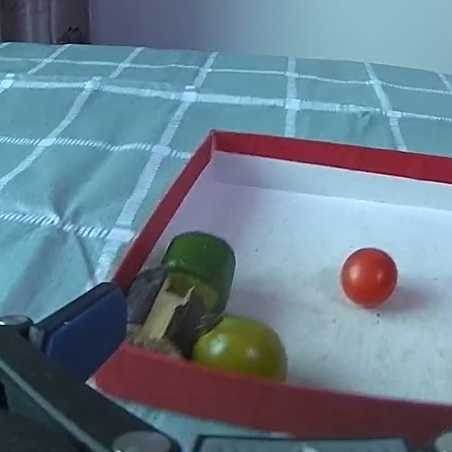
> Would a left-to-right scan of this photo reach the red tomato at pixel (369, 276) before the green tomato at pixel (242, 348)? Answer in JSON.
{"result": "no"}
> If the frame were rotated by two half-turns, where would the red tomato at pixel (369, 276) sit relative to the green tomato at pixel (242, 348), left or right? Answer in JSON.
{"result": "right"}
